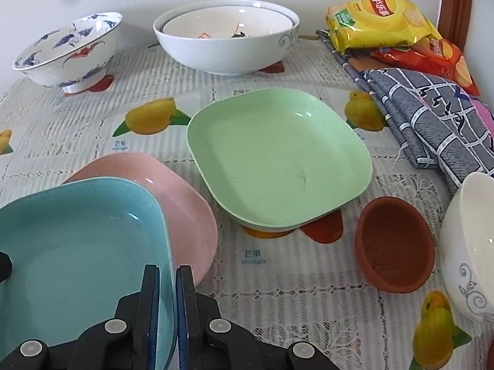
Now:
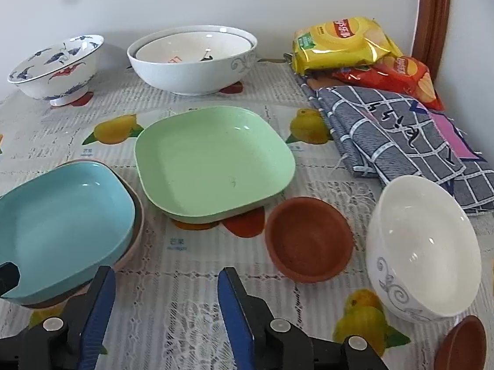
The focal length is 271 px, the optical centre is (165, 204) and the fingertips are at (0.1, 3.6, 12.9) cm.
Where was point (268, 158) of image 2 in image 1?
[341, 150]
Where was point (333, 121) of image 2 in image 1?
[389, 107]
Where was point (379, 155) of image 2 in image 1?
[444, 148]
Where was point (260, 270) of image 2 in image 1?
[345, 280]
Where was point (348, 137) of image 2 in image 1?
[409, 126]
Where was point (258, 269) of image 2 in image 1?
[342, 279]
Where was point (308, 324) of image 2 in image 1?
[392, 333]
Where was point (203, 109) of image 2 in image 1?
[254, 91]
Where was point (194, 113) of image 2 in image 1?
[246, 96]
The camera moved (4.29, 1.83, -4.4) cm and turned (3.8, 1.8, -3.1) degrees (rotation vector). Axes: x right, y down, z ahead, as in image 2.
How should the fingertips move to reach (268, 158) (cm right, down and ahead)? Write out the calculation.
Match in image 1: (341, 150)
Lens distortion: too large to triangulate
Estimated depth ~ 24.8 cm
Right of the camera ~ 10.0 cm
Down from the camera ~ -4.5 cm
Offset = (right, down, depth) - fingertips = (10.0, -4.5, 24.8) - (0.1, 3.6, 12.9) = (9.9, -8.1, 11.9) cm
If I closed now, would that point be between the fingertips? no
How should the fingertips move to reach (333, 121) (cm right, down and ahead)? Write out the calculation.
Match in image 1: (389, 107)
Lens distortion: too large to triangulate
Estimated depth ~ 25.2 cm
Right of the camera ~ 18.9 cm
Down from the camera ~ -9.3 cm
Offset = (right, down, depth) - fingertips = (18.9, -9.3, 25.2) - (0.1, 3.6, 12.9) = (18.8, -12.9, 12.3) cm
If I closed now, would that point be between the fingertips? no
